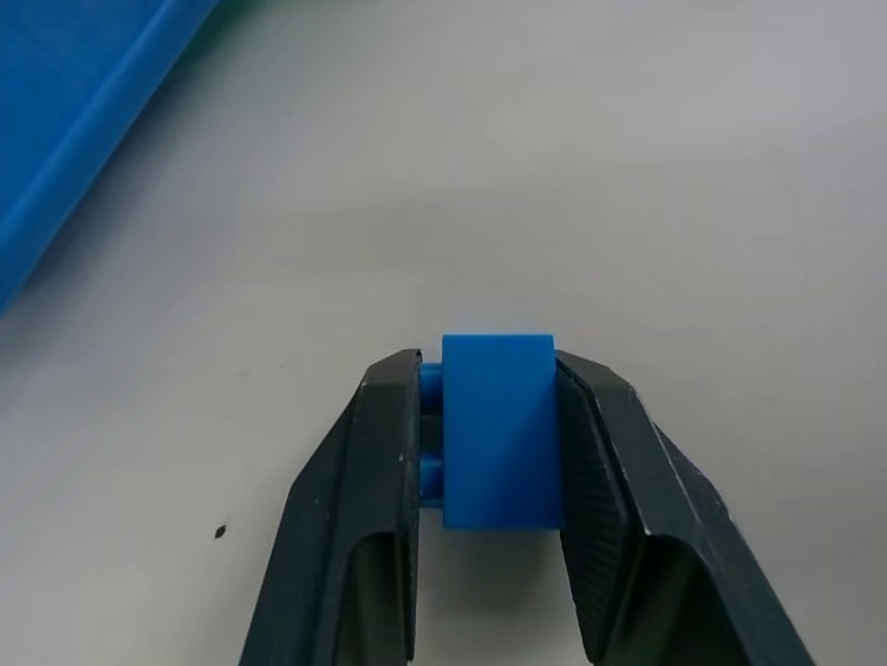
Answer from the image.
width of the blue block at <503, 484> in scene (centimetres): 1.7
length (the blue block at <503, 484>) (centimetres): 2.9
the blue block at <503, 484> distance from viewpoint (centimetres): 8.0
